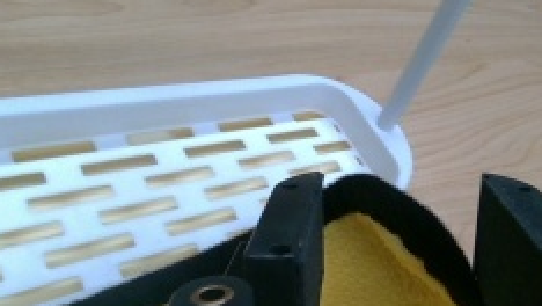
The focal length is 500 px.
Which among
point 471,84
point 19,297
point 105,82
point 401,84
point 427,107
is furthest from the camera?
point 471,84

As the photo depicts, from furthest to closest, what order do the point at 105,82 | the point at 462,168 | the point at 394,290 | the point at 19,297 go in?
the point at 462,168 > the point at 105,82 > the point at 394,290 > the point at 19,297

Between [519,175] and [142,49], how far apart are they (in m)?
0.19

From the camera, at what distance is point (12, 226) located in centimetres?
14.4

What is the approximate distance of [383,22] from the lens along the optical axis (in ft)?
0.99

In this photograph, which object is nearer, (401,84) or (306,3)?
(401,84)

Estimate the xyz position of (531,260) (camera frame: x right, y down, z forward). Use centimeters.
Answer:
(4.1, 1.7, 7.3)

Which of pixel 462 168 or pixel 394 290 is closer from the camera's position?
pixel 394 290

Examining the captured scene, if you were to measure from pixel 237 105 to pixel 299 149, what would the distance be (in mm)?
28

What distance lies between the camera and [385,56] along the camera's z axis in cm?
27.5

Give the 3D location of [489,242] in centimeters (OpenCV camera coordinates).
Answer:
(4.2, 1.7, 9.1)

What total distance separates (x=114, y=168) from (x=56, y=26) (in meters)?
0.09

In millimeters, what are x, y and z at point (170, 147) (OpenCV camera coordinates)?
(-32, -2, 176)

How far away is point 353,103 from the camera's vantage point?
0.20m

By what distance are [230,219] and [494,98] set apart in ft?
0.63

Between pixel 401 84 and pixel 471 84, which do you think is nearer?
pixel 401 84

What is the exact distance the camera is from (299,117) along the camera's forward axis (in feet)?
0.67

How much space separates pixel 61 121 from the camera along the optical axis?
161 mm

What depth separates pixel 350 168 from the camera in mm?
191

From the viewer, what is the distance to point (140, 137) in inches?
6.88

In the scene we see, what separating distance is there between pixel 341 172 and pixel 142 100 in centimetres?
7.3

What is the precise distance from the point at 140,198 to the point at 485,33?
10.69 inches

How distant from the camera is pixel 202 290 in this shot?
72 mm
